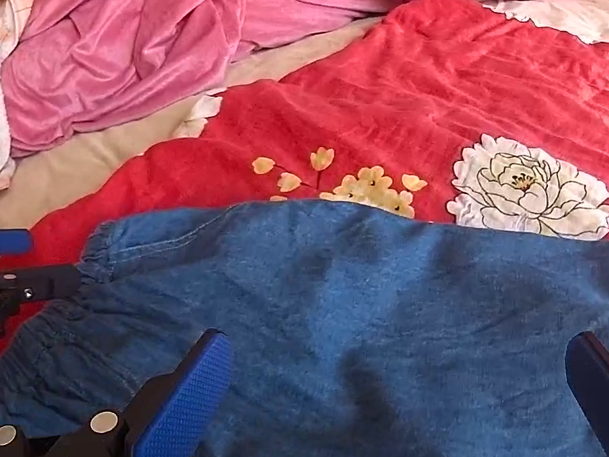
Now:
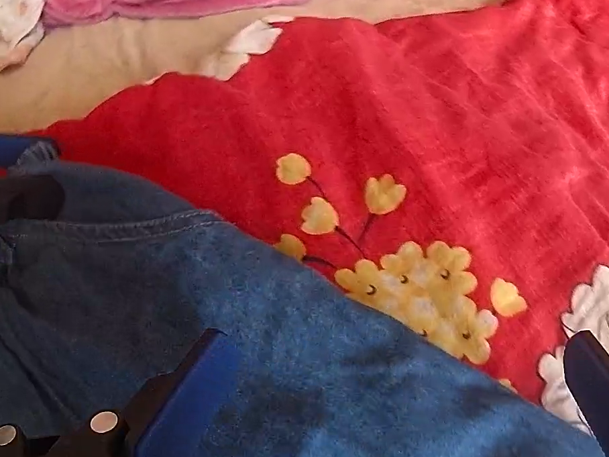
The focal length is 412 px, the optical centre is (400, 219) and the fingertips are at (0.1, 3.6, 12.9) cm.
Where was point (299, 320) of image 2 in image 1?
[306, 218]
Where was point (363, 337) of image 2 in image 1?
[342, 216]
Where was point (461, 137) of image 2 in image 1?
[357, 117]
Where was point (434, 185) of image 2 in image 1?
[349, 142]
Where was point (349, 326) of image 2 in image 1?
[333, 212]
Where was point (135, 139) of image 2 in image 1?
[148, 189]
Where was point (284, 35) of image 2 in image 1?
[225, 99]
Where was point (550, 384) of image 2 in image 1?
[457, 215]
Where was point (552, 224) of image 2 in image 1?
[427, 139]
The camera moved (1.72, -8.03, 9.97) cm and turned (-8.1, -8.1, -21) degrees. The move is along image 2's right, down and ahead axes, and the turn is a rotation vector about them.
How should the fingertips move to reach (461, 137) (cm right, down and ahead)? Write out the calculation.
Same point in image 1: (357, 117)
Lens distortion: small
Without the rotation = (357, 117) rotated by (8.1, 8.1, 21) degrees = (466, 55)
Disparity in y = 55 - 137 = -82 px
Pixels from centre = 55 - 219 = -164 px
Depth = (focal length * move down - pixels from centre * move ahead) / disparity = (412 * (-8.03) - (-164) * 9.97) / (-82) = (-3308.36 - (-1635.08)) / (-82) = -1673.28 / (-82) = 20.4 cm
Right of the camera ~ 3.1 cm
Down from the camera ~ -4.2 cm
Offset = (right, down, depth) - fingertips = (3.1, -4.2, 20.4) - (0.1, 3.6, 12.9) = (3.0, -7.8, 7.5) cm
Between the fingers? no
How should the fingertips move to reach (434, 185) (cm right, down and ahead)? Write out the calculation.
Same point in image 1: (349, 142)
Lens distortion: small
Without the rotation = (349, 142) rotated by (8.1, 8.1, 21) degrees = (448, 78)
Disparity in y = 78 - 185 = -107 px
Pixels from centre = 78 - 219 = -141 px
Depth = (focal length * move down - pixels from centre * move ahead) / disparity = (412 * (-8.03) - (-141) * 9.97) / (-107) = (-3308.36 - (-1405.77)) / (-107) = -1902.59 / (-107) = 17.8 cm
Right of the camera = (x - centre x) * depth / focal length = (434 - 400) * 17.8 / 412 = 1.5 cm
Down from the camera = (y - centre y) * depth / focal length = (185 - 219) * 17.8 / 412 = -1.5 cm
Offset = (right, down, depth) - fingertips = (1.5, -1.5, 17.8) - (0.1, 3.6, 12.9) = (1.4, -5.1, 4.9) cm
Between the fingers? no
